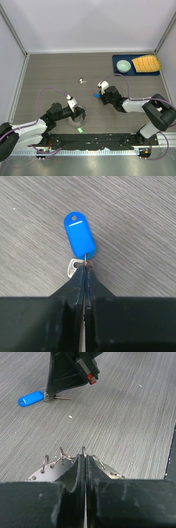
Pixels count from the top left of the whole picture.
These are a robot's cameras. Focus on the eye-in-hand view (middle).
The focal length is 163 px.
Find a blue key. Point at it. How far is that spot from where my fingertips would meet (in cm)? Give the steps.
Where the fingertips would meet: pixel (84, 272), depth ≈ 14.9 cm
Blue key: pixel (79, 240), depth ≈ 15.5 cm
Forward = object depth − fingertip depth = 15.5 − 14.9 = 0.6 cm
Right of the fingertips ≈ -0.5 cm
Down from the fingertips ≈ -2.9 cm
Straight-line distance = √(forward² + right² + down²) = √(0.6² + (-0.5)² + (-2.9)²) = 3.0 cm
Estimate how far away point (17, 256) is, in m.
0.162
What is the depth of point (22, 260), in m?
0.162
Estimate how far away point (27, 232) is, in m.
0.163
